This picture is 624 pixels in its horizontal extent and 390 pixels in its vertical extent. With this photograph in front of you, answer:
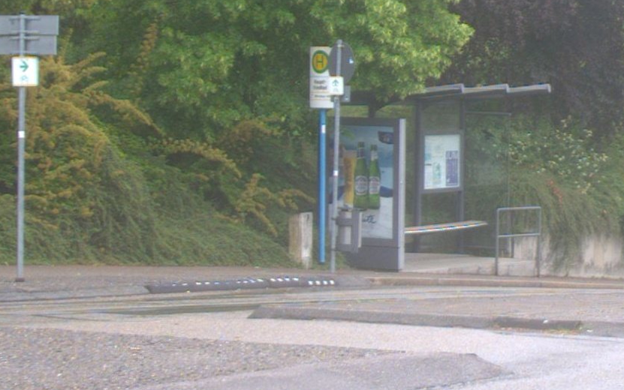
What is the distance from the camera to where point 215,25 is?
126 feet

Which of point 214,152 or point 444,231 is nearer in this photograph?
point 214,152

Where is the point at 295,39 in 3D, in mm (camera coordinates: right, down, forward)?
(-251, -2337, 38822)

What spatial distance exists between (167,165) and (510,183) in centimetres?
933

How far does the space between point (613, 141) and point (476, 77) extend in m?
4.39

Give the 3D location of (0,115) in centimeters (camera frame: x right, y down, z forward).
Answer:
(-400, -101, 3312)

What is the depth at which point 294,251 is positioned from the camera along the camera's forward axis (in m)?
37.6

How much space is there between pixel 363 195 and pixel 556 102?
28.4 ft

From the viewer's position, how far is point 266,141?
38.8m

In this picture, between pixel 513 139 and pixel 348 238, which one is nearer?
pixel 348 238

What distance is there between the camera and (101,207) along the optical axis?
110 feet

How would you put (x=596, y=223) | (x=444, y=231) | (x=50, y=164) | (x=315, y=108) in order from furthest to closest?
(x=596, y=223)
(x=444, y=231)
(x=315, y=108)
(x=50, y=164)

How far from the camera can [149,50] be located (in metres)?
38.6

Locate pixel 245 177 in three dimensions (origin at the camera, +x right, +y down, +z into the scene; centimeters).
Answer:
(-98, -26, 3845)

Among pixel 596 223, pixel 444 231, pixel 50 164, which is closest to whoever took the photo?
pixel 50 164

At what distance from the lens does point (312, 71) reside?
128 ft

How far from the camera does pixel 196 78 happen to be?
37.1 metres

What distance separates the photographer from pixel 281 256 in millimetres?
36998

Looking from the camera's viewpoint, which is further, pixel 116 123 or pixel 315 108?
pixel 315 108

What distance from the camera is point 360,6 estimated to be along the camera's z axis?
3777cm

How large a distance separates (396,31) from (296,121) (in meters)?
2.26

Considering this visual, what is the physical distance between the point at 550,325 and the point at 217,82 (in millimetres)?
17074

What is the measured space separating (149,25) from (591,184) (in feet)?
35.5
